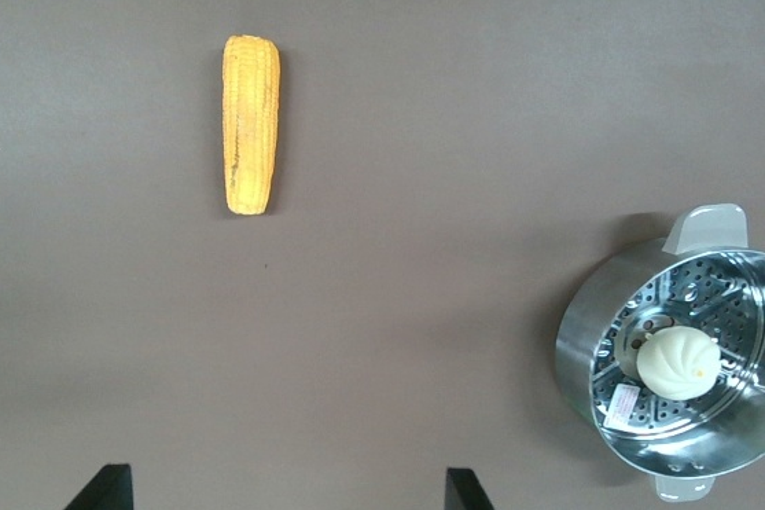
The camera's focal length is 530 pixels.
Query: What does the yellow corn cob at (x=250, y=63) measure across (centimeters)? Number only.
Result: 4.7
Query: How far does the yellow corn cob at (x=250, y=63) extend at its longest (centimeters)? Number only.
Result: 15.1
